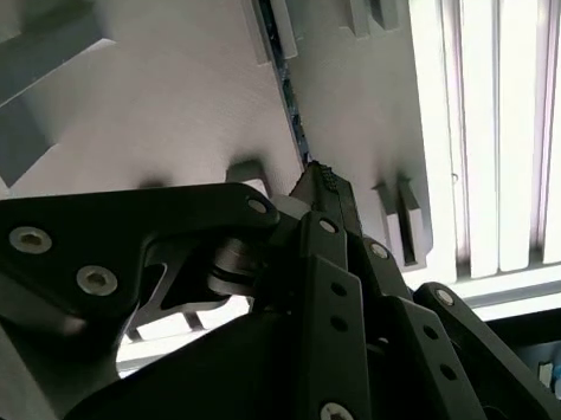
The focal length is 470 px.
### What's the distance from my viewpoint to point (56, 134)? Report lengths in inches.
The depth is 8.2 in.

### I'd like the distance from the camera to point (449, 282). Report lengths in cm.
Depth: 26.3 cm.

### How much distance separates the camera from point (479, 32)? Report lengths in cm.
Estimated at 19.0 cm.

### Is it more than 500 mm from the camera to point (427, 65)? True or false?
false

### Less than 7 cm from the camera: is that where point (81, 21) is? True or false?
false

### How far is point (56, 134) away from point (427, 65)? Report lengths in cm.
Roughly 16.3 cm in a straight line.

